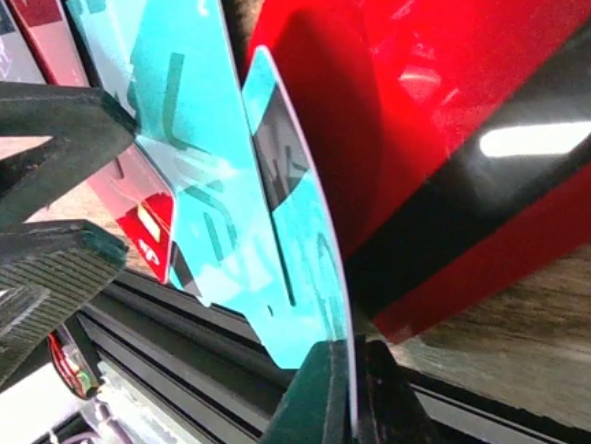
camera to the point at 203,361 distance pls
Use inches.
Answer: 8.6 in
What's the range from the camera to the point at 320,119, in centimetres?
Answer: 8.0 cm
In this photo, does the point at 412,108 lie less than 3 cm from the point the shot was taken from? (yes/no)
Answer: no
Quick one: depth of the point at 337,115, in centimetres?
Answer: 7.7 cm
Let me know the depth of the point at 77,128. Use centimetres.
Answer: 12.6 cm
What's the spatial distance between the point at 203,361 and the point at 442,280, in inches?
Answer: 6.2 in
